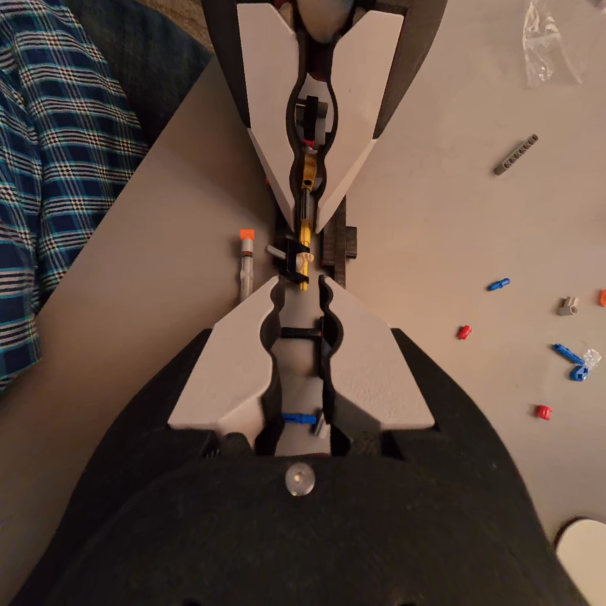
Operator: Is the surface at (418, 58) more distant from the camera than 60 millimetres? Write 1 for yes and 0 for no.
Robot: 1
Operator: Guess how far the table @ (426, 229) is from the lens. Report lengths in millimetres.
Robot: Somewhere near 199 millimetres.
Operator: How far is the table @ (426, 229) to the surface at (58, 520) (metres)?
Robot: Best guess: 0.283 metres.
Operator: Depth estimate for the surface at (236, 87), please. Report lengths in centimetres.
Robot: 11.6 centimetres.
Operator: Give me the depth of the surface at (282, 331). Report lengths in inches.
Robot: 6.3 inches.
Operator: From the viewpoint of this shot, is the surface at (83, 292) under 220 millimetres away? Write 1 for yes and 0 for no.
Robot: 1
